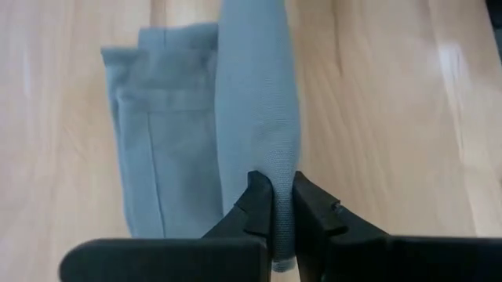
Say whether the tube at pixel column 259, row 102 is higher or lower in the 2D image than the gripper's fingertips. higher
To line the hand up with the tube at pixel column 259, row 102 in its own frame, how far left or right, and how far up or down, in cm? left 0.8 centimetres, up 3.5 centimetres
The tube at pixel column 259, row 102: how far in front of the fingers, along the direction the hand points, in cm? 1.0 centimetres
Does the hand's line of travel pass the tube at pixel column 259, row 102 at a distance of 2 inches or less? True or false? true
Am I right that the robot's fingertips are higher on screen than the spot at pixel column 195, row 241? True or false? true
